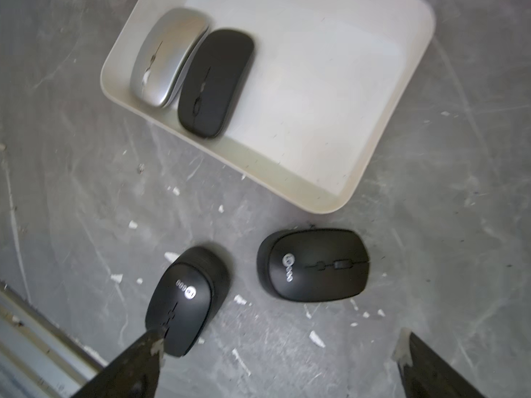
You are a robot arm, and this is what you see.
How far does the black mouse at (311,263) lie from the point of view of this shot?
20.7 centimeters

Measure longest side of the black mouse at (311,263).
9.8 centimeters

